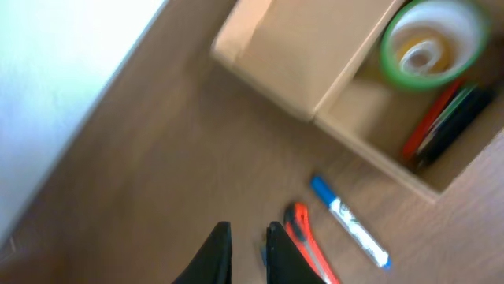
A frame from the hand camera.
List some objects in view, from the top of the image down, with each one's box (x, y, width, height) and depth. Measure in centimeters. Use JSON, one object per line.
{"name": "green tape roll", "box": [380, 0, 110, 91], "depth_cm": 25.2}
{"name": "red marker", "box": [402, 78, 63, 82], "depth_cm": 29.8}
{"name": "blue and white marker", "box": [310, 176, 81, 95], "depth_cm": 33.1}

